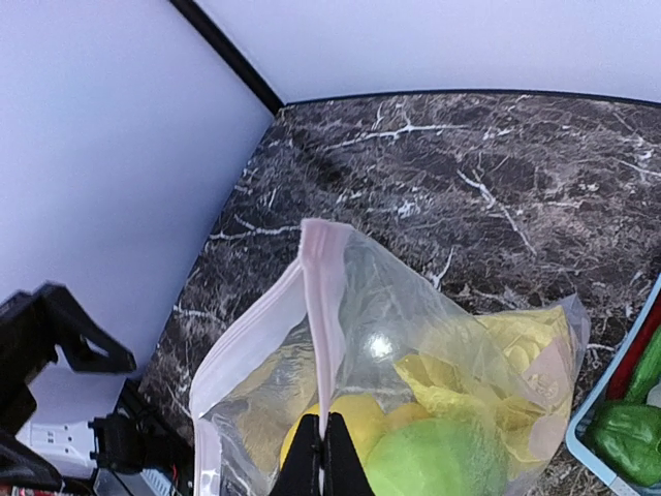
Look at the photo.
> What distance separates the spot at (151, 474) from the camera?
It's roughly 48.8 cm from the lens.
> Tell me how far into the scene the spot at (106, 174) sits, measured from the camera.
The depth is 55.2 cm.
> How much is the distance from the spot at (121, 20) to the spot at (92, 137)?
23.9 cm
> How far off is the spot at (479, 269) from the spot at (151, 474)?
Just about 62.4 cm.
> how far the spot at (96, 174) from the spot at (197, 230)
About 25.1 cm, straight-line.
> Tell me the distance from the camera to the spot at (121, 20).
The depth is 50.1 cm.
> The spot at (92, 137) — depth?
Roughly 51.8 cm.
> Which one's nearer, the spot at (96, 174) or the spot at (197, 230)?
The spot at (96, 174) sits closer.
